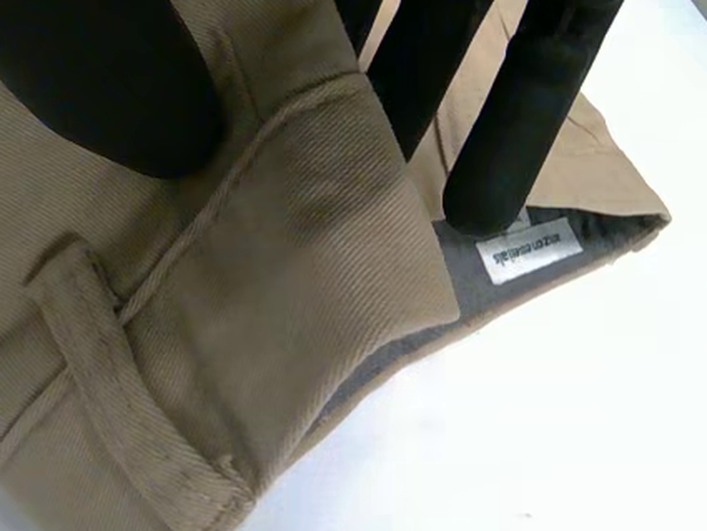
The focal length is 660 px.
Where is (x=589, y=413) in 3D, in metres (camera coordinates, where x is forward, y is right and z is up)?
(0.262, 0.088, -0.055)

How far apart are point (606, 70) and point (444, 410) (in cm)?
29.8

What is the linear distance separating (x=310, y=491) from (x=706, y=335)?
0.255 m

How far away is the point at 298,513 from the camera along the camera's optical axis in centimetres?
16.9

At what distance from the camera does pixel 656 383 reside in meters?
0.300

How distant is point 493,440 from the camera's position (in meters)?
0.224

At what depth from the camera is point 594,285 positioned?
11.94 inches

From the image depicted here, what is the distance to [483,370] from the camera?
235 millimetres

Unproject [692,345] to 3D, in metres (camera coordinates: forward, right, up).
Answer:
(0.334, 0.161, -0.037)

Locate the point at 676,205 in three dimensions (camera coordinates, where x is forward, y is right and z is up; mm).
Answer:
(395, 184, 35)

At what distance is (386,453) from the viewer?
194 mm

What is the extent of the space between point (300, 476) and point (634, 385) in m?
0.175

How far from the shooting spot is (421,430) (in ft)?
0.677

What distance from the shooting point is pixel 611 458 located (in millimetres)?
259

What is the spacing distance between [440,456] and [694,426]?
15.5cm

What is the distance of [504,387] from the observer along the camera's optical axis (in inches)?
9.39

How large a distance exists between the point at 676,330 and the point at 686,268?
0.051 meters

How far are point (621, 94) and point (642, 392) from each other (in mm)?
210
